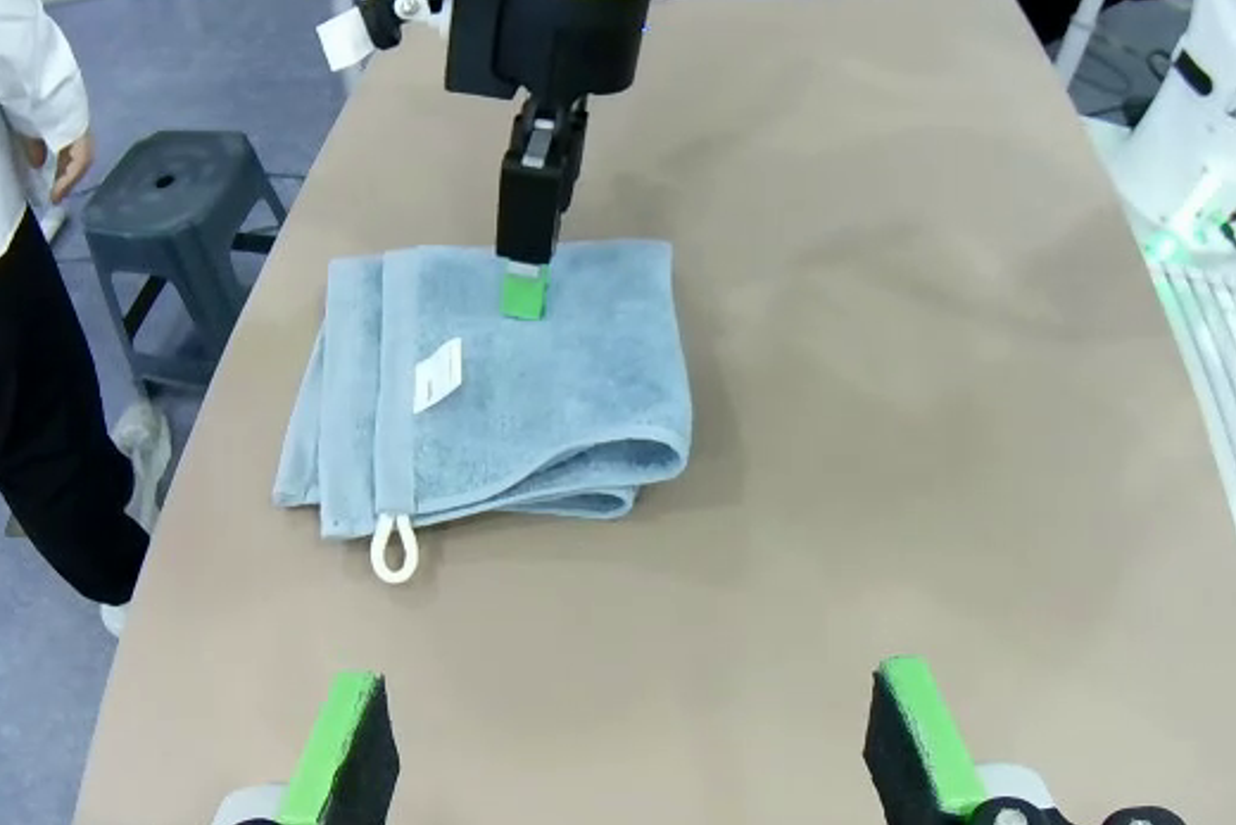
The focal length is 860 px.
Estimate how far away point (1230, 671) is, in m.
0.375
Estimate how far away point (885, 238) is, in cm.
53.2
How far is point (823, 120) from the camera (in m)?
0.600
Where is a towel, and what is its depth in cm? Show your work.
Position in the image: (566, 417)
Opposite edges: (297, 400), (683, 369)
Span in pixels = √((683 - 297)² + (400 - 369)²) = 387 px
Actual span ≈ 20.6 cm
Depth = focal length × actual span / span in pixels = 860 × 20.6 / 387 = 45.8 cm
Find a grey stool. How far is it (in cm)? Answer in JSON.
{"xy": [165, 219], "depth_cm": 117.2}
